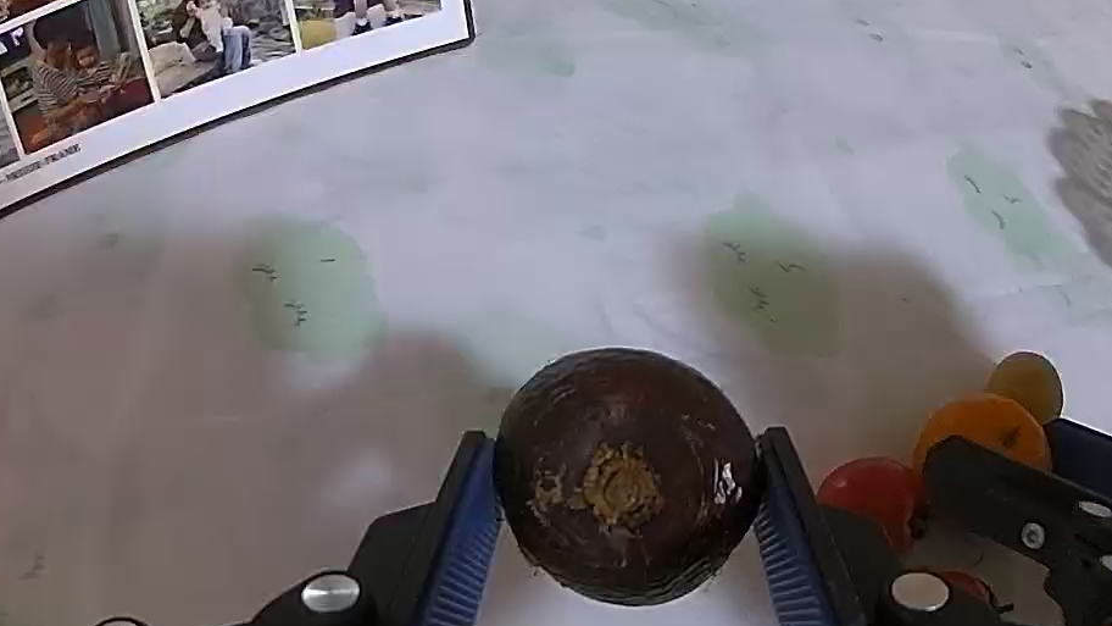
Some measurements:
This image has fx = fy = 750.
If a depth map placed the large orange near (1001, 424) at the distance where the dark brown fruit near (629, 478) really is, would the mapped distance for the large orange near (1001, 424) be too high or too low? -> Too low
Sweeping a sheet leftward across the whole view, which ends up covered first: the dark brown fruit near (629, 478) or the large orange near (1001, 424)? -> The large orange
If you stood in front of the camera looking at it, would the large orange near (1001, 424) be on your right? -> No
